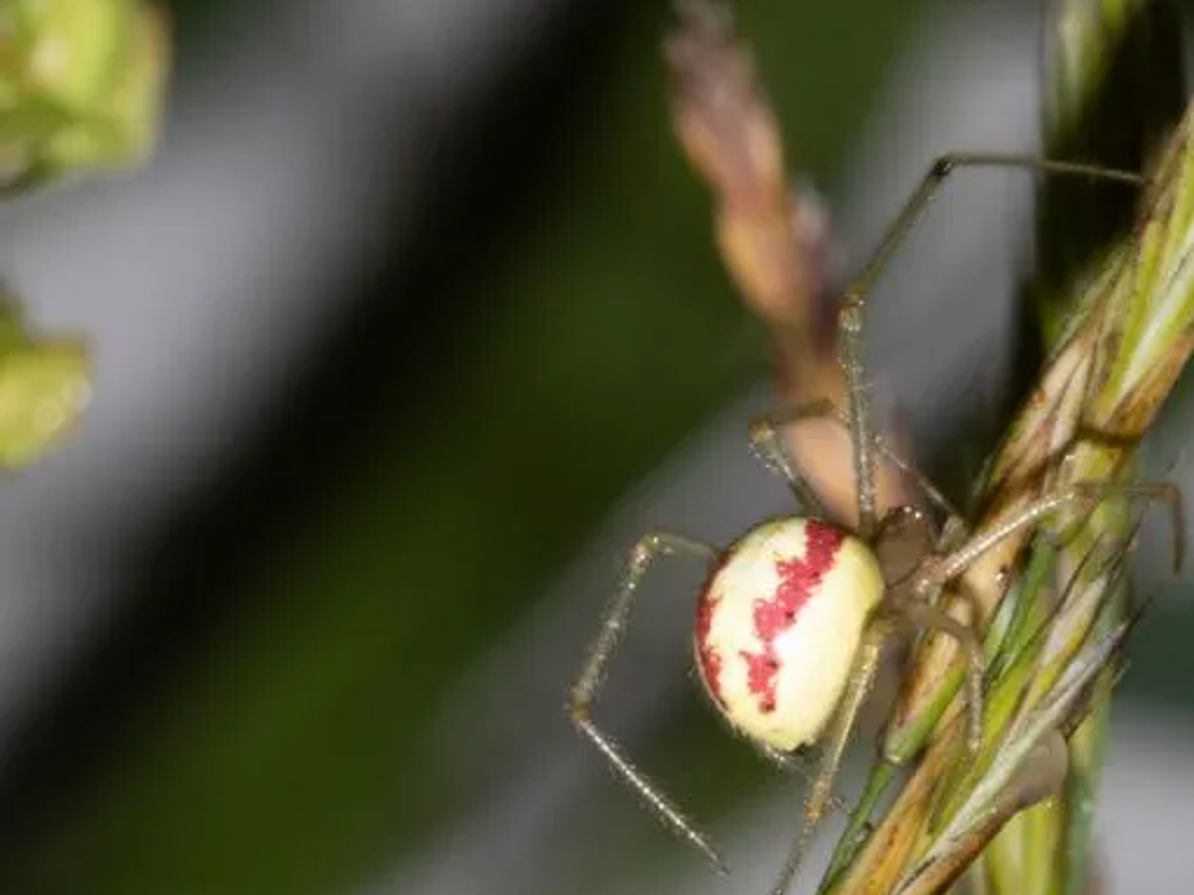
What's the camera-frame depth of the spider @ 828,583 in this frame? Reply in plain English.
I'd say 7.2 cm.
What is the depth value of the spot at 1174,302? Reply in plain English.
It's roughly 5.7 cm from the lens.
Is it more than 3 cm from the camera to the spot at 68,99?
Yes
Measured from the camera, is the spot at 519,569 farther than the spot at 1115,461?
Yes
